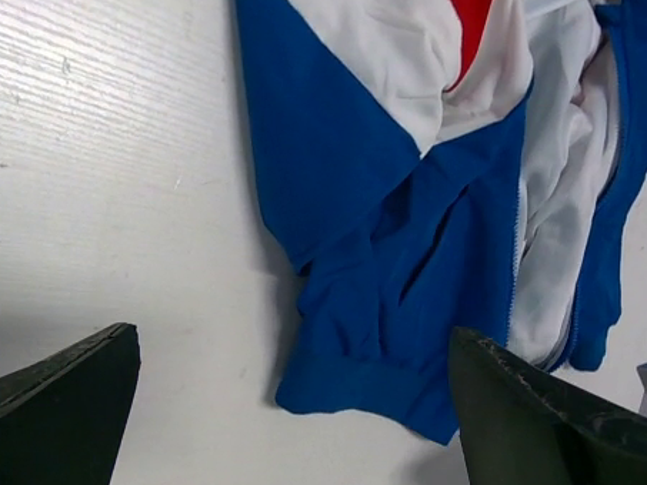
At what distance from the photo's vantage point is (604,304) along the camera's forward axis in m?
0.574

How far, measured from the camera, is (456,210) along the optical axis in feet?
1.214

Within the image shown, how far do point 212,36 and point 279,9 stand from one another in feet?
0.121

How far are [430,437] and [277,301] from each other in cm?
19.0

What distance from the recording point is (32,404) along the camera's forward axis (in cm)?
9.2

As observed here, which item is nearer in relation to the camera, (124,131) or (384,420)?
(124,131)

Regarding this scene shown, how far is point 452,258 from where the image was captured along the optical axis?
1.254 ft

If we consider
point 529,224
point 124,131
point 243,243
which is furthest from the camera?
point 529,224

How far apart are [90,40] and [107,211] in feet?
0.256

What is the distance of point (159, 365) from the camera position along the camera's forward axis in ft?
0.982

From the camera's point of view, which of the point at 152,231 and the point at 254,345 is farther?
the point at 254,345

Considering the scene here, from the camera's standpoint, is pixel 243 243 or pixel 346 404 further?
pixel 346 404

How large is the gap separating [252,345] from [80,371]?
22.7 cm

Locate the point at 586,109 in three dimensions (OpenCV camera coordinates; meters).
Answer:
(0.212, -0.107, 0.461)

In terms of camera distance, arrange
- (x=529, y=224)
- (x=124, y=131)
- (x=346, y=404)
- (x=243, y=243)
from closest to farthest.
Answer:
(x=124, y=131), (x=243, y=243), (x=346, y=404), (x=529, y=224)

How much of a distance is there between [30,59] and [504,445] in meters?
0.241

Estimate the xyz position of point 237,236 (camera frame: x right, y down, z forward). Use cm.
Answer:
(-4.9, -0.3, 31.8)

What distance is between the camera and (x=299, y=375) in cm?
33.7

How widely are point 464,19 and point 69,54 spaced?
0.701 ft

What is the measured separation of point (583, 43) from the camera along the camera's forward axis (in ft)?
1.499

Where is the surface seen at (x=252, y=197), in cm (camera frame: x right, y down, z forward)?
(-4.1, -2.5, 32.0)

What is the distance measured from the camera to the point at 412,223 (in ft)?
1.103

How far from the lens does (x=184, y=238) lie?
29.8 cm
